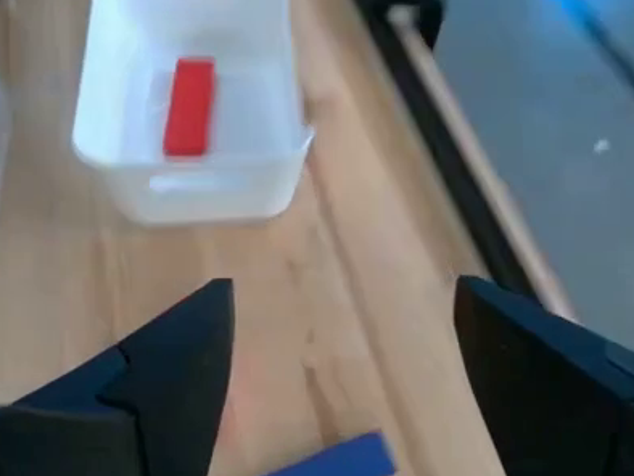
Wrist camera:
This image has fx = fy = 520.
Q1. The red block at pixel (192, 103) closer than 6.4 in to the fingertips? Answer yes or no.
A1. No.

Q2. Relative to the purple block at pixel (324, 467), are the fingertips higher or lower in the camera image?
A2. Higher.

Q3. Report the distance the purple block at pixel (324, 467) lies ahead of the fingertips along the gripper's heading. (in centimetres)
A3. 11.6

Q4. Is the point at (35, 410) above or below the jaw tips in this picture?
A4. Below.

